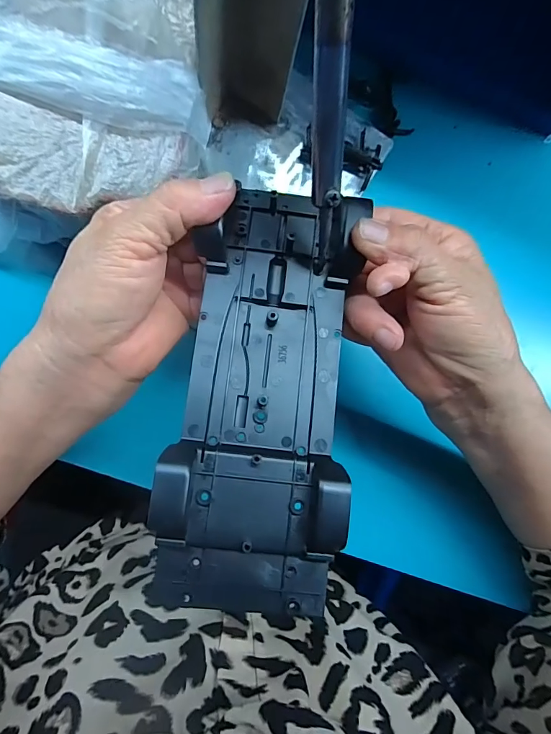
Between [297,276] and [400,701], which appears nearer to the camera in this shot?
[297,276]

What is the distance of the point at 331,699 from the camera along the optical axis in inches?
8.32

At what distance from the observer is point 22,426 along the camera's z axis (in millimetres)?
200

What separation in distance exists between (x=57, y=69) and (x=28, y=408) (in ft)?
0.562

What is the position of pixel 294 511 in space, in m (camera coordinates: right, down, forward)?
(0.008, 0.063, 0.170)

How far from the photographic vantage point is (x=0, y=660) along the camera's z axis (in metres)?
0.197

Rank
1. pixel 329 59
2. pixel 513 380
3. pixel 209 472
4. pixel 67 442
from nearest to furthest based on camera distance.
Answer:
pixel 329 59, pixel 209 472, pixel 513 380, pixel 67 442

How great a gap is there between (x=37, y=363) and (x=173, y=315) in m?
0.068

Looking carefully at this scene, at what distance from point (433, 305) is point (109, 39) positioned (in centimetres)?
22.7

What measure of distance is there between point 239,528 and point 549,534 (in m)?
0.199

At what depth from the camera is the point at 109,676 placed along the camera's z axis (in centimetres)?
20.1

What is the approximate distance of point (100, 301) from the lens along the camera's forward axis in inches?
6.80

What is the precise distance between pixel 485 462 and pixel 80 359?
230 mm

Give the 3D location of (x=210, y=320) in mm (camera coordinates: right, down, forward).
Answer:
(-31, -21, 192)

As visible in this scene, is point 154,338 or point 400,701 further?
point 400,701

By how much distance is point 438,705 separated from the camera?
0.218 metres

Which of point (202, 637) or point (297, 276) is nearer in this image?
point (297, 276)

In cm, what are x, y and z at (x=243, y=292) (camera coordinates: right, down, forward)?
(-1.6, -3.6, 19.7)

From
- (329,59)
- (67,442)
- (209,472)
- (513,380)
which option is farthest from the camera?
(67,442)

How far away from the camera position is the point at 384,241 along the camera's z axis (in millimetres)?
180

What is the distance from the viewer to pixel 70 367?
18.5 centimetres

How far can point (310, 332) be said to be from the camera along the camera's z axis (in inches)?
7.65
